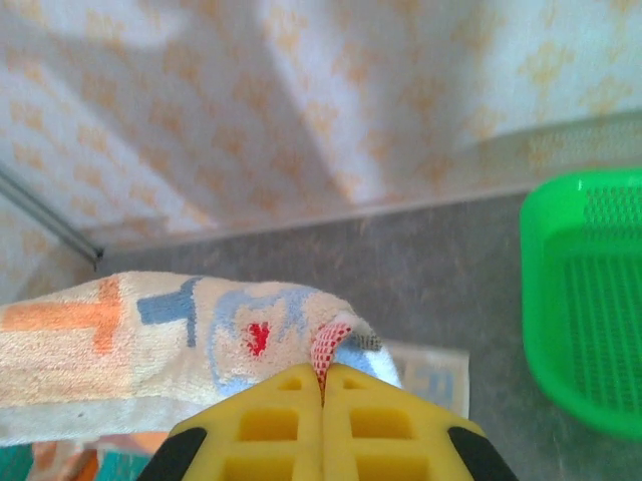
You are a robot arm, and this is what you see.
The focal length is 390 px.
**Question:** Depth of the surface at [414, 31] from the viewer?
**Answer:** About 0.443 metres.

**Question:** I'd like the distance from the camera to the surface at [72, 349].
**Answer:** About 0.150 metres.

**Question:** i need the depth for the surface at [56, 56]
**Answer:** About 0.512 metres.

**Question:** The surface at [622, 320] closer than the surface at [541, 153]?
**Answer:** Yes.

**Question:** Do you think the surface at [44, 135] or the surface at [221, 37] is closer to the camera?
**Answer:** The surface at [221, 37].

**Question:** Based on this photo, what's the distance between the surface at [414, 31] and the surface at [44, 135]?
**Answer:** About 0.580 metres.

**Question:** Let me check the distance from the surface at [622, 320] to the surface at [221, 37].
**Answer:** About 0.546 metres.

